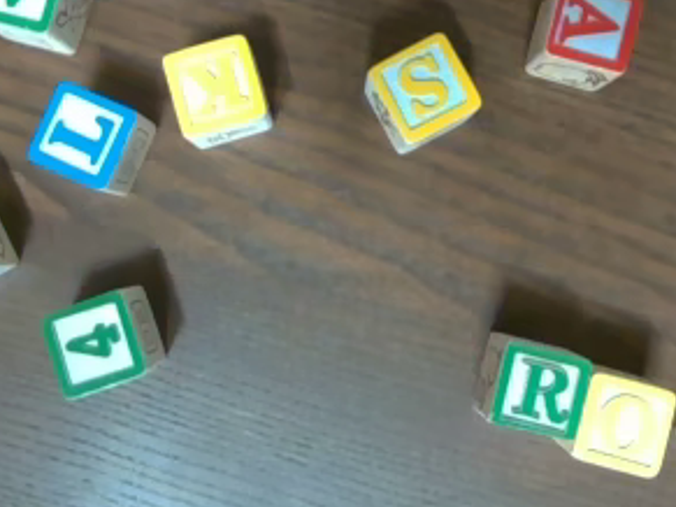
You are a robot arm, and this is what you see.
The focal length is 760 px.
Q: The yellow-faced block located at (630, 405) less wide than 60 millimeters?
A: Yes
Q: what is distance of the yellow-topped cube located at (423, 96) to the camera
In millimetres, please.
A: 258 millimeters
Q: Depth of the yellow-faced block located at (630, 405) from the viewer? In millimetres, please.
A: 251 millimeters
Q: Estimate the distance from the camera to the green-lettered cube located at (103, 336). In millimetres, please.
A: 254 millimeters
